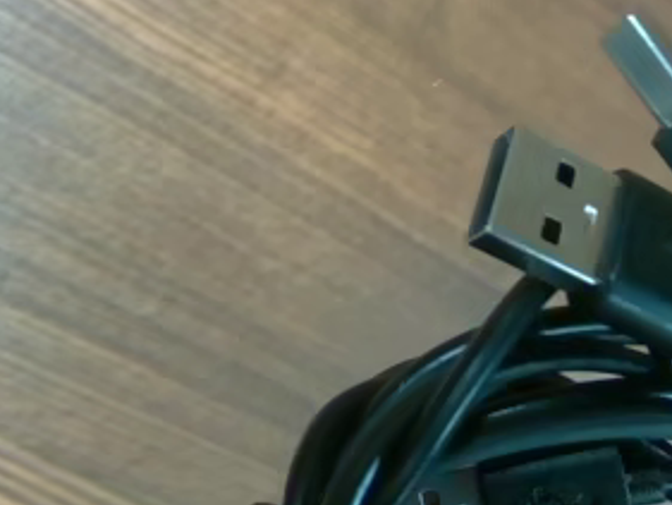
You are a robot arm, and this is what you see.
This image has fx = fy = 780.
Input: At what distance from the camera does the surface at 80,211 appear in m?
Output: 0.232
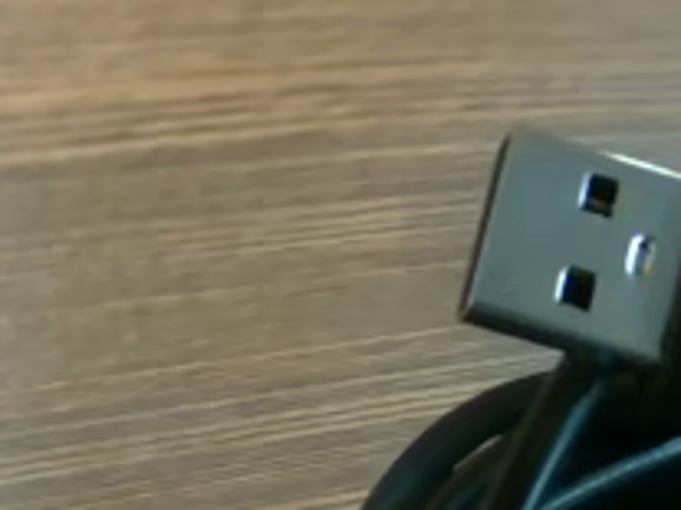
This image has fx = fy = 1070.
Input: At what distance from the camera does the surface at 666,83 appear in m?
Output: 0.263
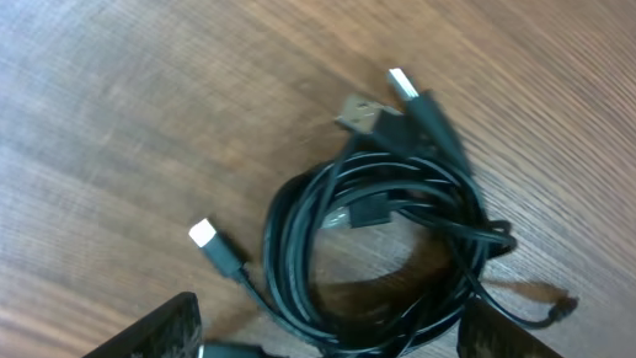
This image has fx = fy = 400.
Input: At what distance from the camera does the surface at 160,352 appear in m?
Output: 0.076
